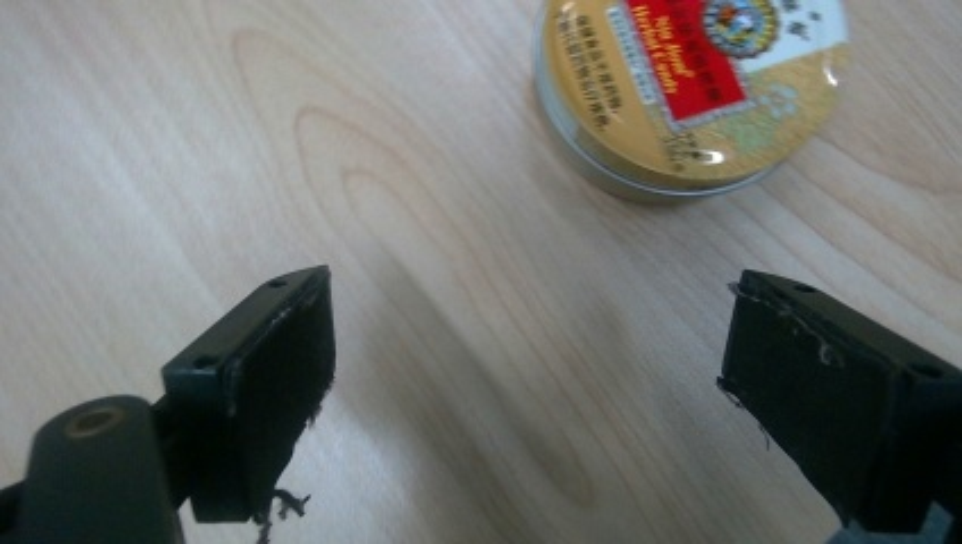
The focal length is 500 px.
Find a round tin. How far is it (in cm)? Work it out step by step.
Pixel: (686, 85)
Opposite edges: (541, 99), (836, 99)
Span in pixels = 836 - 541 = 295 px
Real span ≈ 6.7 cm
Distance = focal length * real span / span in pixels = 500 * 6.7 / 295 = 11.4 cm
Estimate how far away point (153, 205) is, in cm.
12.9
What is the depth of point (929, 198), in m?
0.134
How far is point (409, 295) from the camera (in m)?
0.127
